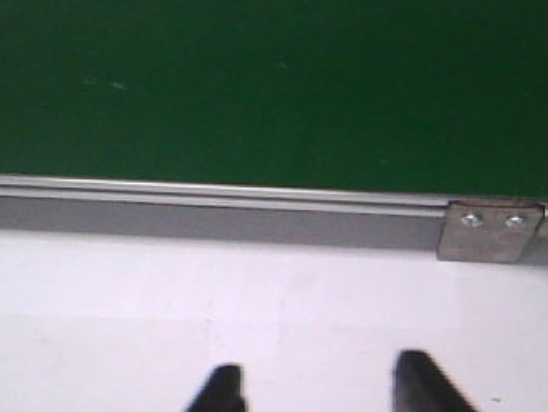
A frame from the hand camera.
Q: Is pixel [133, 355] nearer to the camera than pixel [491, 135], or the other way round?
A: Pixel [491, 135].
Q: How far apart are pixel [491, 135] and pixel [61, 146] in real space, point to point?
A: Straight line: 15.5 centimetres.
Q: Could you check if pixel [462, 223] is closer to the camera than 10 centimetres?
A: No
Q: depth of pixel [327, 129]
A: Depth: 28.2 centimetres.
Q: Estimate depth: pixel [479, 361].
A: About 31.4 centimetres from the camera.
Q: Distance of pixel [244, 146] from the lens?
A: Maybe 28.4 centimetres.
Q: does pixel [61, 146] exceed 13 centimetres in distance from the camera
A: Yes
